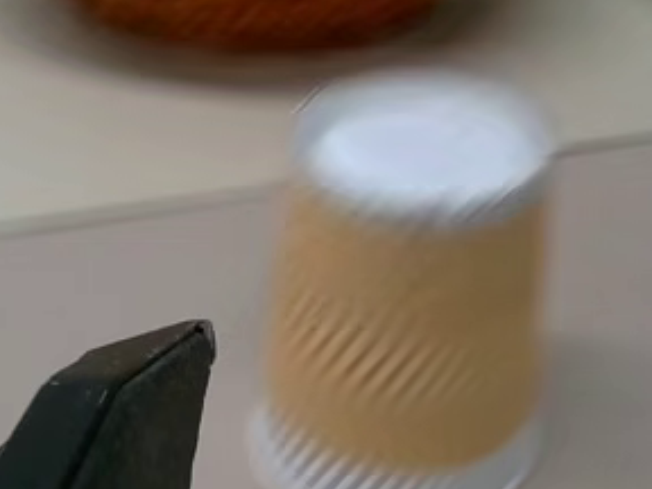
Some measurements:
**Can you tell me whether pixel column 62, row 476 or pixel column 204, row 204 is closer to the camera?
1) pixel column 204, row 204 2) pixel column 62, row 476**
2

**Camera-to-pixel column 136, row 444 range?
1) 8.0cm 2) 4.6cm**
1

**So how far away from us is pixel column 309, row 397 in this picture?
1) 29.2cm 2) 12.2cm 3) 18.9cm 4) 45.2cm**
3

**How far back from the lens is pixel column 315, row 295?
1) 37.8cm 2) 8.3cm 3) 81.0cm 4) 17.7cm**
4

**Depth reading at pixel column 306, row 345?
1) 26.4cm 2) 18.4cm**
2

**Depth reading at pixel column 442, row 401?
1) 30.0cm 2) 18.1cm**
2

